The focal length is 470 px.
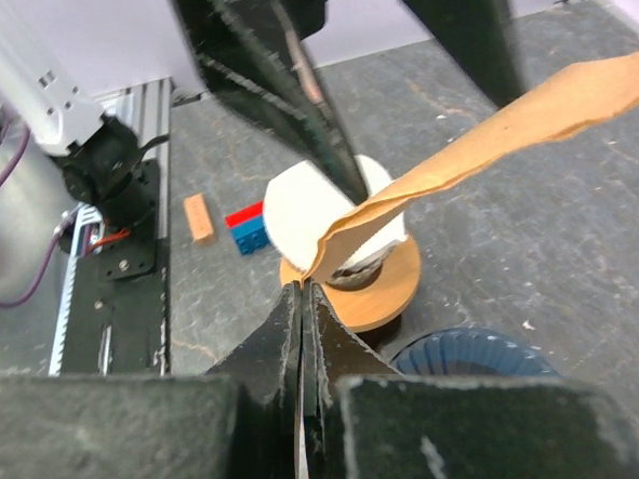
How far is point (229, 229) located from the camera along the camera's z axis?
0.57 metres

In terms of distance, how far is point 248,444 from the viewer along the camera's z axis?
4.2 cm

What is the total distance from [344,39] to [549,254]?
1.667 feet

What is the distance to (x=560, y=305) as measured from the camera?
45.2cm

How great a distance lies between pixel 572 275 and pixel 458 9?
0.38 metres

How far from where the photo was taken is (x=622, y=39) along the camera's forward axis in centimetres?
68.0

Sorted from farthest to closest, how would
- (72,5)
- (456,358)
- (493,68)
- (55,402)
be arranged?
(72,5) > (456,358) > (493,68) > (55,402)

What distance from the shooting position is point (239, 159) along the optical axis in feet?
2.12

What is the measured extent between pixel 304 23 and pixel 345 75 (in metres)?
0.56

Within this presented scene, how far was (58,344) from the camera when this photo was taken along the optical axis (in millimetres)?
505

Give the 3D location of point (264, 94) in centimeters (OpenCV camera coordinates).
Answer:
(-2.0, -5.3, 17.1)

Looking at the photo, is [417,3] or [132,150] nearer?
[417,3]

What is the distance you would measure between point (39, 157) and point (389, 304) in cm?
62.6

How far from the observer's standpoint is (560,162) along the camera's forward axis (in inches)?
21.96

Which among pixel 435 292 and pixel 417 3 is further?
pixel 435 292

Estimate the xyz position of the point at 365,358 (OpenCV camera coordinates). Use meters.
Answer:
(0.008, 0.022, 0.086)

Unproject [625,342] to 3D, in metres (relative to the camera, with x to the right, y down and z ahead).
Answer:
(0.274, 0.092, 0.422)

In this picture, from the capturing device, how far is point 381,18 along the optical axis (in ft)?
2.57

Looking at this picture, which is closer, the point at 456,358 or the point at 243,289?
the point at 456,358

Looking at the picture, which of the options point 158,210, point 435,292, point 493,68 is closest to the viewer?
point 493,68

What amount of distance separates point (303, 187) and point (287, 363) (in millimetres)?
292

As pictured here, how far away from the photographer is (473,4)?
0.546ft

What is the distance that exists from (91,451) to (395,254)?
37.6 cm
